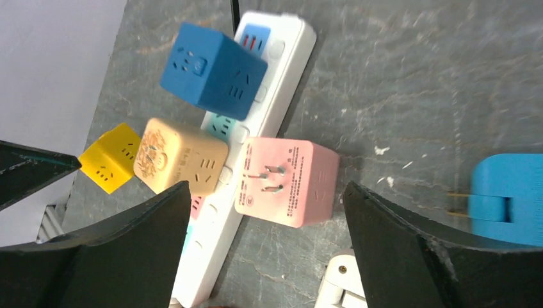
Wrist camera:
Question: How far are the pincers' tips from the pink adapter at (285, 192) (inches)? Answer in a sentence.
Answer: The distance from the fingertips to the pink adapter at (285, 192) is 1.8 inches.

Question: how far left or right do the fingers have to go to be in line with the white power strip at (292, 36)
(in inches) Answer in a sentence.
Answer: The left/right gap between the gripper fingers and the white power strip at (292, 36) measures 0.8 inches right.

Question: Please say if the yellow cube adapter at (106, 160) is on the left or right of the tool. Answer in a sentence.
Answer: The lateral correction needed for the yellow cube adapter at (106, 160) is to the left.

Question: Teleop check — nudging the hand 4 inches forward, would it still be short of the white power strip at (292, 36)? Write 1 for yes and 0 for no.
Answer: 1

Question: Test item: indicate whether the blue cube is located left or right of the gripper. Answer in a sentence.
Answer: To center on the blue cube, the arm must translate left.

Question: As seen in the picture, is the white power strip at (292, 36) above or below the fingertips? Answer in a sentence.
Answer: In the picture, the white power strip at (292, 36) is above the fingertips.

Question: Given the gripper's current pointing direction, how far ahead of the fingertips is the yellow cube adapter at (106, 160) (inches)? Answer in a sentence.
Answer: In the gripper's forward direction, the gap from the tips to the yellow cube adapter at (106, 160) measures 4.9 inches.

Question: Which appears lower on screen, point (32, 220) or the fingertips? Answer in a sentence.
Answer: In the image, point (32, 220) appears lower than the fingertips.

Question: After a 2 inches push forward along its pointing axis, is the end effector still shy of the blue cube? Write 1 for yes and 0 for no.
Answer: 1

